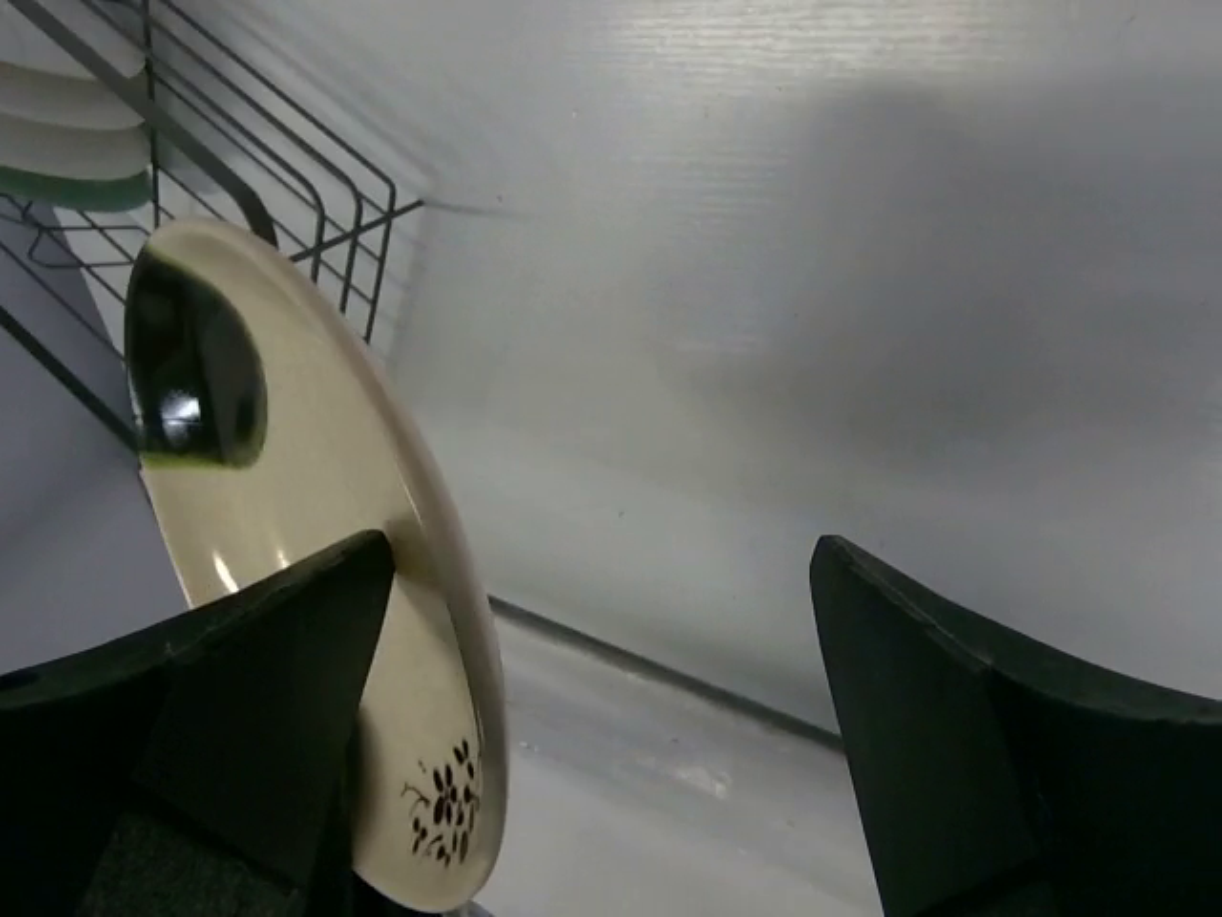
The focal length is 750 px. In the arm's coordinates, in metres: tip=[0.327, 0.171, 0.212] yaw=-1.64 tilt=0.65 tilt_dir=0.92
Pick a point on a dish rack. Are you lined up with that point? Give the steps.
Dish rack: pixel (231, 132)
Where the gripper would land, going straight down: (598, 549)
Error right in the image ≈ -0.395 m
Error up in the image ≈ 0.032 m
Image right, in the arm's axes = (cos(yaw), sin(yaw)) = (cos(-1.64), sin(-1.64)) = (-0.069, -0.998)
Image up, in the arm's axes = (-sin(yaw), cos(yaw)) = (0.998, -0.069)
Move = error right × image right + error up × image up = -0.395 × (-0.069, -0.998) + 0.032 × (0.998, -0.069) = (0.059, 0.392) m
New position = tip + move = (0.327, 0.171) + (0.059, 0.392) = (0.386, 0.563) m
Distance to move = √(0.059² + 0.392²) = 0.396 m
Lined up (within 0.02 m)? 0.396 ≥ 0.02, so no
